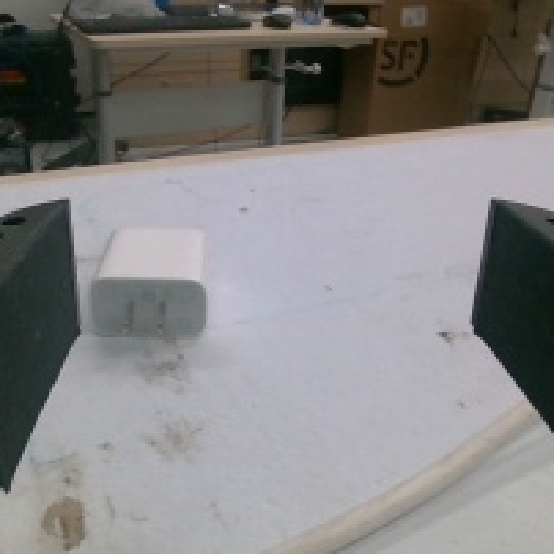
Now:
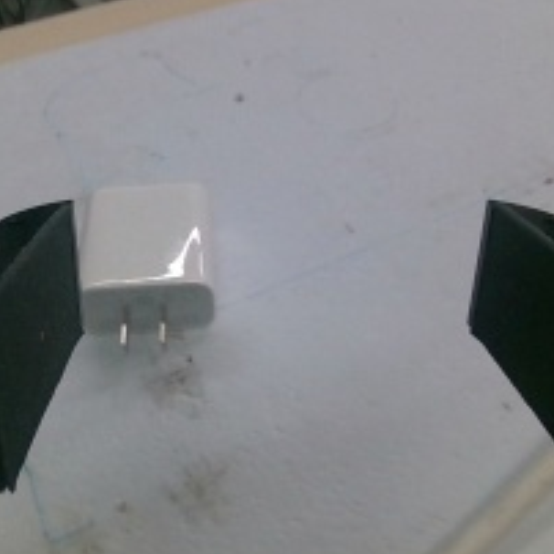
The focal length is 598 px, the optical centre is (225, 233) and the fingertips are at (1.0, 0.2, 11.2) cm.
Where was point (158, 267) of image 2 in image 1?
[161, 271]
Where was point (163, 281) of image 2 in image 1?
[165, 277]
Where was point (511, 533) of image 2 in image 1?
[461, 482]
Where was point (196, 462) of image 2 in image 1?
[176, 421]
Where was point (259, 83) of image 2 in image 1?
[261, 202]
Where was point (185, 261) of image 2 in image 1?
[185, 269]
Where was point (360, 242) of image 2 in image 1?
[337, 296]
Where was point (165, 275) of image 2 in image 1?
[167, 275]
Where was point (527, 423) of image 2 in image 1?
[480, 415]
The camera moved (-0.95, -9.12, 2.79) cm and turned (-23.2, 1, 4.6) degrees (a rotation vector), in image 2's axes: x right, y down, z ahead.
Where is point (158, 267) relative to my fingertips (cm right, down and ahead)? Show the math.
In image 1: (161, 271)
Lens distortion: small
Without the rotation = (161, 271) rotated by (23.2, -1, -4.6) degrees = (140, 27)
Parallax in y = 27 − 267 = -240 px
Pixels from centre = 27 − 233 = -206 px
Depth = (focal length × move down − pixels from centre × move ahead) ÷ parallax = (598 × (-9.12) − (-206) × 2.79) ÷ (-240) = (-5453.76 − (-574.74)) ÷ (-240) = -4879.02 ÷ (-240) = 20.3 cm
Right of the camera = (x − centre x) × depth ÷ focal length = (158 − 225) × 20.3 ÷ 598 = -2.3 cm
Down from the camera = (y − centre y) × depth ÷ focal length = (267 − 233) × 20.3 ÷ 598 = 1.2 cm
From the fingertips = (right, down, depth) − fingertips = (-2.3, 1.2, 20.3) − (1.0, 0.2, 11.2) = (-3.3, 1.0, 9.1) cm
Is that point where the fingertips would close? no
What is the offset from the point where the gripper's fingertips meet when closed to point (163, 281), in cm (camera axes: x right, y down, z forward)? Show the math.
In image 1: (165, 277)
Lens distortion: small
Without the rotation = (165, 277) rotated by (23.2, -1, -4.6) degrees = (145, 33)
Parallax in y = 33 − 281 = -248 px
Pixels from centre = 33 − 233 = -200 px
Depth = (focal length × move down − pixels from centre × move ahead) ÷ parallax = (598 × (-9.12) − (-200) × 2.79) ÷ (-248) = (-5453.76 − (-558)) ÷ (-248) = -4895.76 ÷ (-248) = 19.7 cm
Right of the camera = (x − centre x) × depth ÷ focal length = (163 − 225) × 19.7 ÷ 598 = -2.0 cm
Down from the camera = (y − centre y) × depth ÷ focal length = (281 − 233) × 19.7 ÷ 598 = 1.6 cm
From the fingertips = (right, down, depth) − fingertips = (-2.0, 1.6, 19.7) − (1.0, 0.2, 11.2) = (-3.0, 1.4, 8.5) cm
Is that point where the fingertips would close? no
